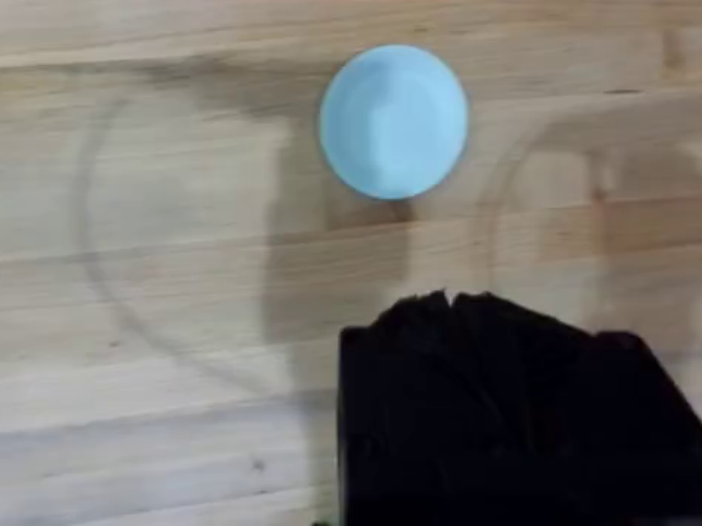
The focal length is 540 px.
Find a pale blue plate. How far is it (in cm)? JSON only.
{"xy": [393, 121], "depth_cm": 41.7}
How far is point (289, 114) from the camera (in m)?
0.412
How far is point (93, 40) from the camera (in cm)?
38.6
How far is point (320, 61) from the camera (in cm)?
40.6
